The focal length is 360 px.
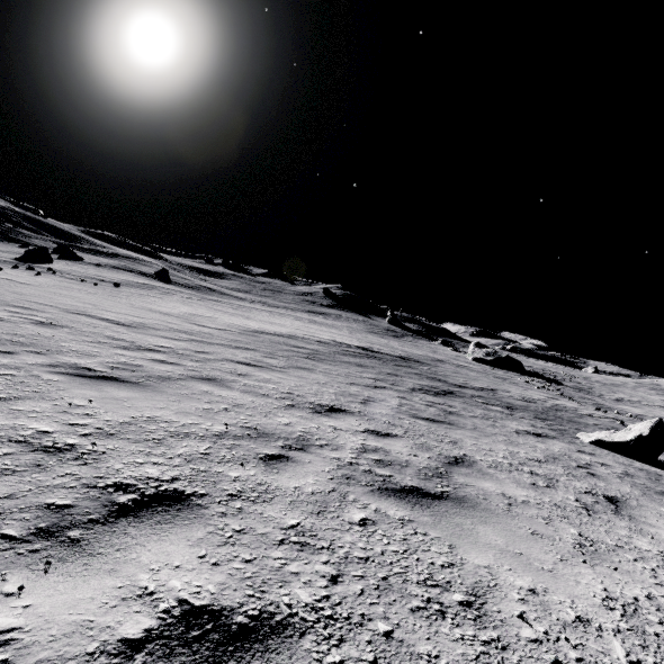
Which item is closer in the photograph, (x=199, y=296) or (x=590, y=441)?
(x=590, y=441)

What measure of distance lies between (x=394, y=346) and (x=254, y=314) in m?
12.4

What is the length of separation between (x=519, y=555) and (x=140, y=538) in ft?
8.85

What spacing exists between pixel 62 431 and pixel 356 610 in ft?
8.69

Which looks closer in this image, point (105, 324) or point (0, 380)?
point (0, 380)

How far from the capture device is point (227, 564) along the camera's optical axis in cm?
191

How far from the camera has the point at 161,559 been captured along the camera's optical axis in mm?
1826

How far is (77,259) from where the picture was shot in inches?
1559

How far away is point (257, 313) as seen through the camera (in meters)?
28.9

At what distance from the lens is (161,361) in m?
6.60

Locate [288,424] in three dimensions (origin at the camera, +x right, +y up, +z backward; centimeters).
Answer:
(-56, -122, -471)

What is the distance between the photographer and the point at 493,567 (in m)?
2.52

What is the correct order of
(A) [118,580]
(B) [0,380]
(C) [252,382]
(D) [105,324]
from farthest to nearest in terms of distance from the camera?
(D) [105,324] → (C) [252,382] → (B) [0,380] → (A) [118,580]

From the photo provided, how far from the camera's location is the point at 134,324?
408 inches

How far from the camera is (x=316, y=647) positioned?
1.54 metres

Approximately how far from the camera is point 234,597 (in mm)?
1702

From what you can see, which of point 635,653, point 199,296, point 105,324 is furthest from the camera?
point 199,296

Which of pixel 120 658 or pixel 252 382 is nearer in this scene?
pixel 120 658

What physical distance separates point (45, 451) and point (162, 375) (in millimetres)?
3138

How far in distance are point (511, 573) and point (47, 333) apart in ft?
25.5

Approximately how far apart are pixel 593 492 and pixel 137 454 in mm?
5901

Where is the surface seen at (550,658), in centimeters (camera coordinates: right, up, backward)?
(108, -161, -178)

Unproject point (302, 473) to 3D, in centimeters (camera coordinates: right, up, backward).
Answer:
(-27, -130, -330)
